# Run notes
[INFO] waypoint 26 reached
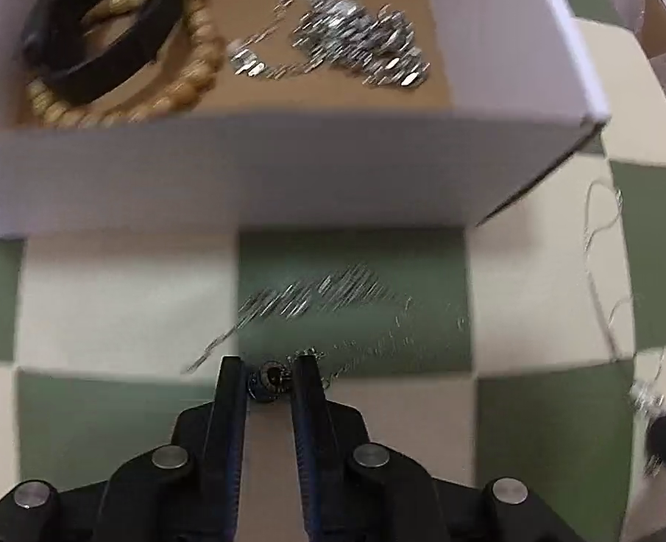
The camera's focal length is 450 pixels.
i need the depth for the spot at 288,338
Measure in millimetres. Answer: 135 millimetres
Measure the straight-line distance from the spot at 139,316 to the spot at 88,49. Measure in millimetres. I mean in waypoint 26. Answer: 110 millimetres
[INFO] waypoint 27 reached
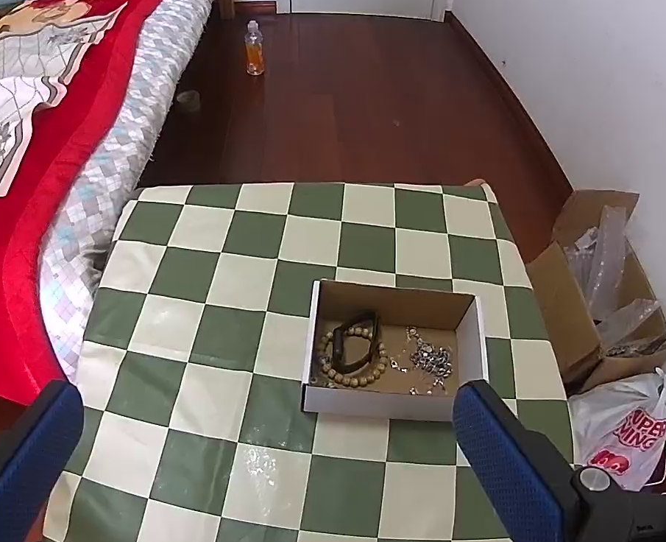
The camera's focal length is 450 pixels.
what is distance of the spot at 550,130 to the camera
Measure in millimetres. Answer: 1396 millimetres
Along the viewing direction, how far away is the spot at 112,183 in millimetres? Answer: 645 millimetres
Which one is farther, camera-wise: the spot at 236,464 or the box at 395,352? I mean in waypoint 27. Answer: the box at 395,352
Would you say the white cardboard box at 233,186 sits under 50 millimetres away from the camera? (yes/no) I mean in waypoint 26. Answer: no
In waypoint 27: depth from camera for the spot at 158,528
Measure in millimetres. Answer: 362 millimetres
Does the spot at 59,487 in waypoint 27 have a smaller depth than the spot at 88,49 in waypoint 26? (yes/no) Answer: no
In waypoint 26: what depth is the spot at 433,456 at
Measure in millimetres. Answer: 132 millimetres
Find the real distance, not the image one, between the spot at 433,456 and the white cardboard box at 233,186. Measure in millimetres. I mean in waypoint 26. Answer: 100 millimetres
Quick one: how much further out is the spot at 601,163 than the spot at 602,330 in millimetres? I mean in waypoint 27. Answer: 173 millimetres
